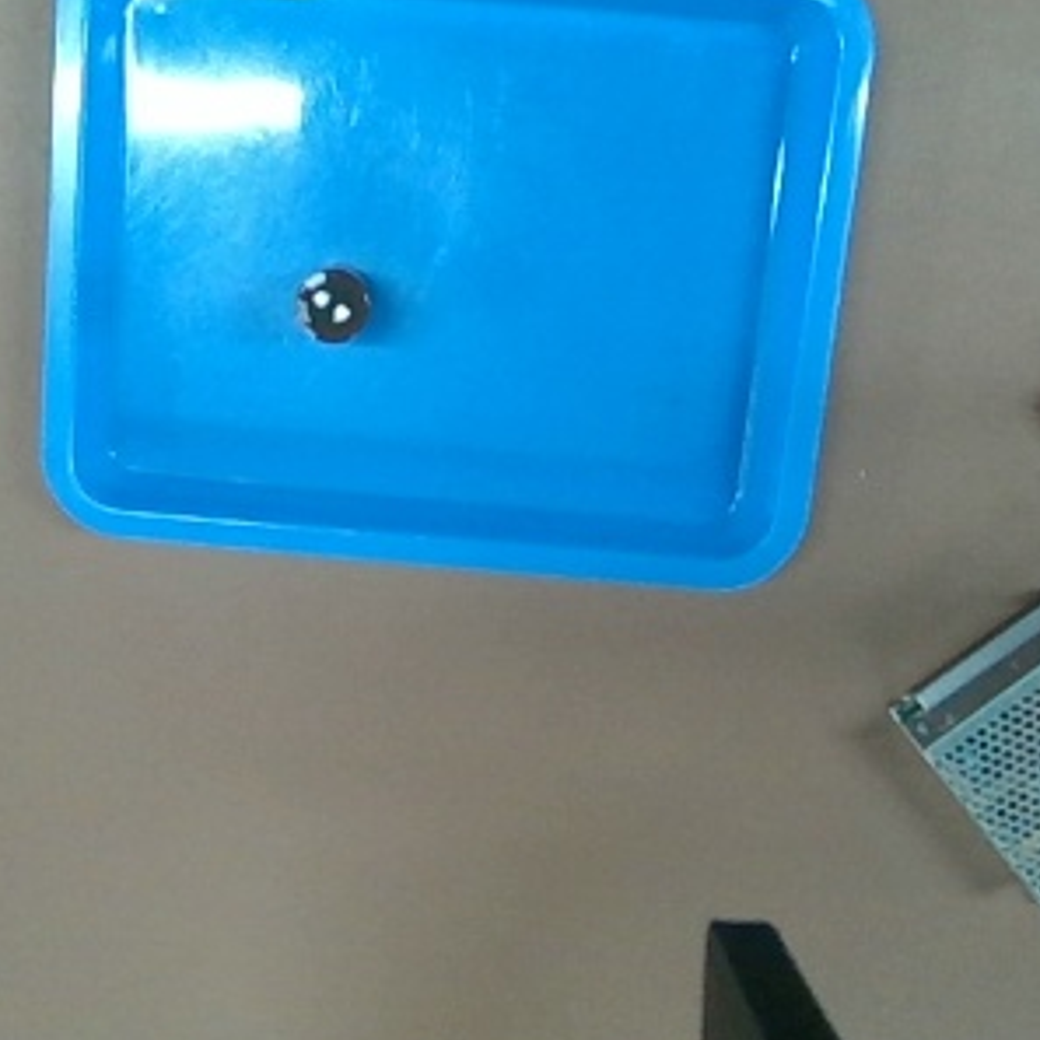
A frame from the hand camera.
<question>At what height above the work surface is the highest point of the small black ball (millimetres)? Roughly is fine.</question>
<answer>52</answer>
